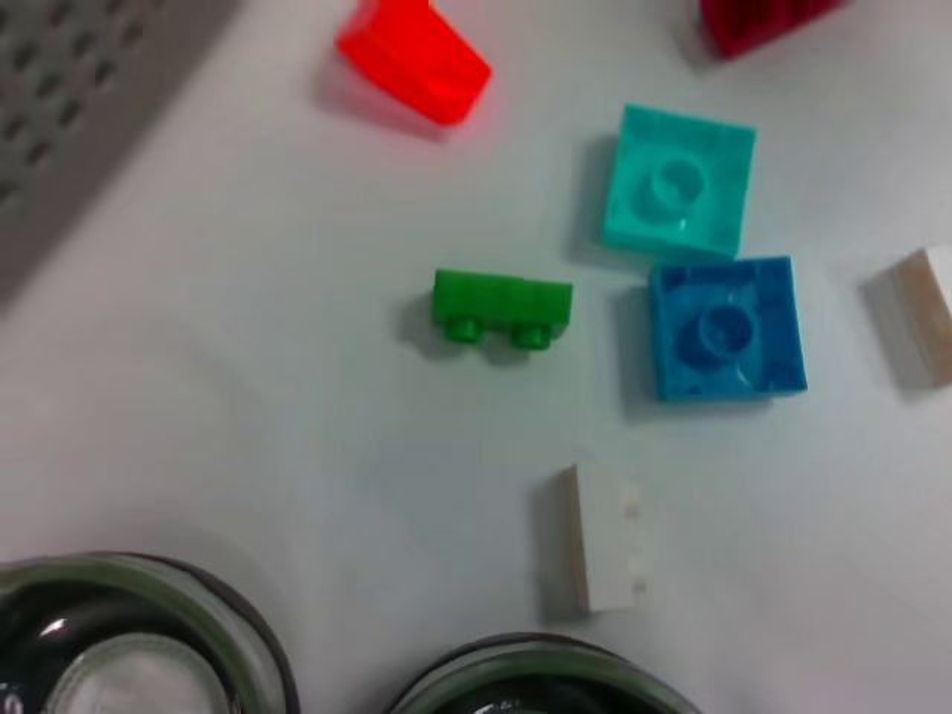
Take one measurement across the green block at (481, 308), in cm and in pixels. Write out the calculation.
Real size ≈ 3.2 cm
Edges: (431, 303), (570, 319)
Size in the image = sqrt((570 - 431)^2 + (319 - 303)^2) = 140 px
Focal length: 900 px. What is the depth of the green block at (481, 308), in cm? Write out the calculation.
Distance from the camera = focal length * real size / size in the image = 900 * 3.2 / 140 = 20.6 cm
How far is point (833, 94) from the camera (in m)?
0.23
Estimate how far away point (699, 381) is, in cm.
20.9
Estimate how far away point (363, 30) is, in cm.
20.7
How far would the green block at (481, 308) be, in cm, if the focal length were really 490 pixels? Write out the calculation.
Distance from the camera = focal length * real size / size in the image = 490 * 3.2 / 140 = 11.2 cm
